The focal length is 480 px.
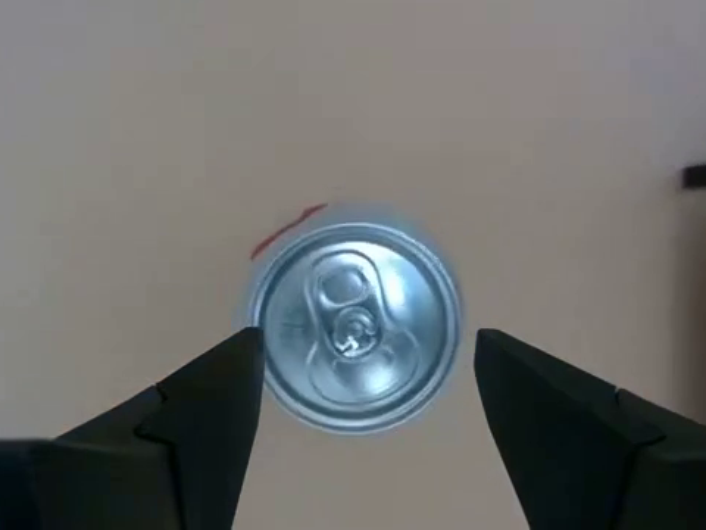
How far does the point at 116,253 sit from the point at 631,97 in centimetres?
26.8

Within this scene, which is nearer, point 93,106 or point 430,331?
point 430,331

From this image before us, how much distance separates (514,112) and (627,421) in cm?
20.3

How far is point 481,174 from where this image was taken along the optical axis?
241mm

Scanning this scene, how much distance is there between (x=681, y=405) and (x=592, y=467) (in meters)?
0.237

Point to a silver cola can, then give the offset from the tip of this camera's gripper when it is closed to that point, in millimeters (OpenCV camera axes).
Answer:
[356,327], offset (-4, -3, 10)

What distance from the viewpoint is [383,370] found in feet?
0.398

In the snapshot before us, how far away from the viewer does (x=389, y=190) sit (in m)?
0.238

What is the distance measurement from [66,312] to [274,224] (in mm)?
114

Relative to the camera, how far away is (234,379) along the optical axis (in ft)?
0.260

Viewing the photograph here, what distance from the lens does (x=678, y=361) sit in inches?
10.00

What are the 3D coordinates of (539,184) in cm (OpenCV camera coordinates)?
(9.3, -4.0, 24.3)

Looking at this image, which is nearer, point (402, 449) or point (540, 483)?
point (540, 483)

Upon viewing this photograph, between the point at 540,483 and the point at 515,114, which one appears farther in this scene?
the point at 515,114

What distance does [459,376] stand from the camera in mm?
246

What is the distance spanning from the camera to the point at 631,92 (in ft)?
0.798

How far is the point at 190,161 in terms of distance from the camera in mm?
229

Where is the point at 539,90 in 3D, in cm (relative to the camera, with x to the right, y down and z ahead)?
(9.2, -8.6, 24.0)
